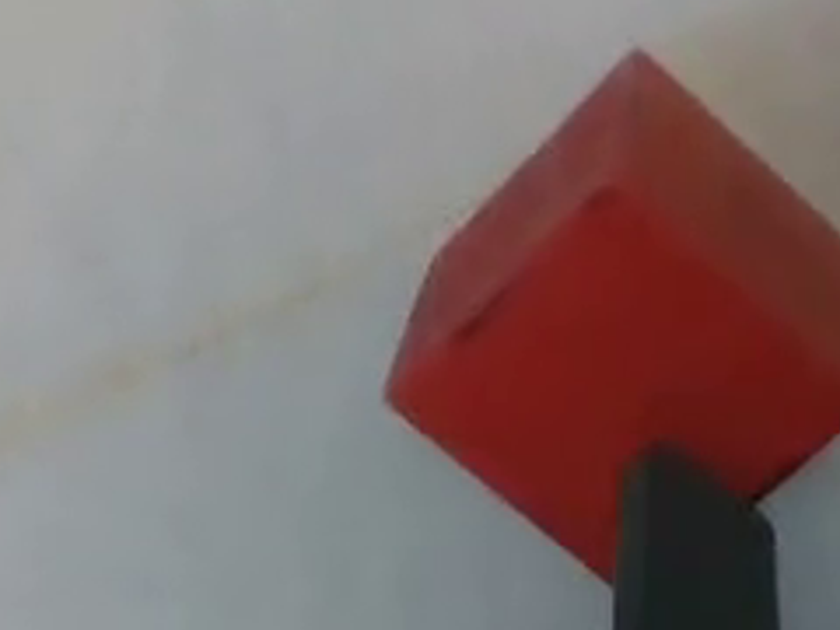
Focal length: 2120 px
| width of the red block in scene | 6 cm |
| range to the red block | 28 cm |
